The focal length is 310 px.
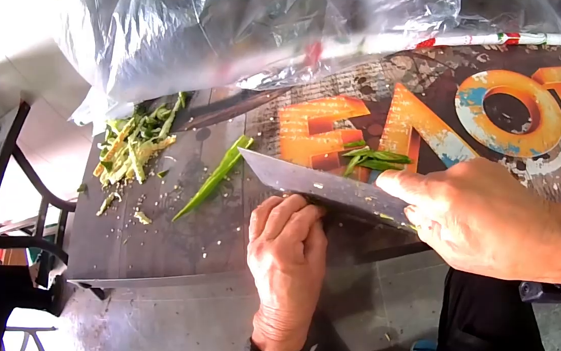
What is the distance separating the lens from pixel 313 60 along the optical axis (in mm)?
374

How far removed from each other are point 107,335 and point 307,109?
143.7 centimetres

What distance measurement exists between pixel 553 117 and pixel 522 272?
282mm

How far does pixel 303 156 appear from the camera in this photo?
0.358m

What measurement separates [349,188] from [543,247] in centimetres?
15.0

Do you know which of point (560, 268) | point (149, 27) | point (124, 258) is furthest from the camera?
point (124, 258)

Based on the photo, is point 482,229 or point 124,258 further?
point 124,258

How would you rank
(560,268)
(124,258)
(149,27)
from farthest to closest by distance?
(124,258) > (149,27) > (560,268)

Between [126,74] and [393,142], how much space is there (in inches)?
13.21

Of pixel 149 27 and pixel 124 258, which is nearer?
pixel 149 27

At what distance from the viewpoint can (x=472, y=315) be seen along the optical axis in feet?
1.304

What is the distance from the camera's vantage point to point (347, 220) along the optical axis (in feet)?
0.998

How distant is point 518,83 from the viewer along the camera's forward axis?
312 mm

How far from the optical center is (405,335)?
2.704 ft

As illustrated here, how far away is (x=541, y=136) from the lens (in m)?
0.271

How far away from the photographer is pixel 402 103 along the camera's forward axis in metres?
0.352

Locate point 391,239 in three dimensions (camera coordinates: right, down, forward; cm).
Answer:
(10.7, 6.3, 28.7)

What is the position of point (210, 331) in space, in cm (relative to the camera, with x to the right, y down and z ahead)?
(-27.9, 55.9, 102.3)

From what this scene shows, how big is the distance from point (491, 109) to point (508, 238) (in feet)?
0.802

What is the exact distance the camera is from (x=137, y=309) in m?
1.187

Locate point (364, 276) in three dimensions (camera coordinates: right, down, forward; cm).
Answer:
(26.1, 32.9, 94.5)

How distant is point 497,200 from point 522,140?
8.30 inches
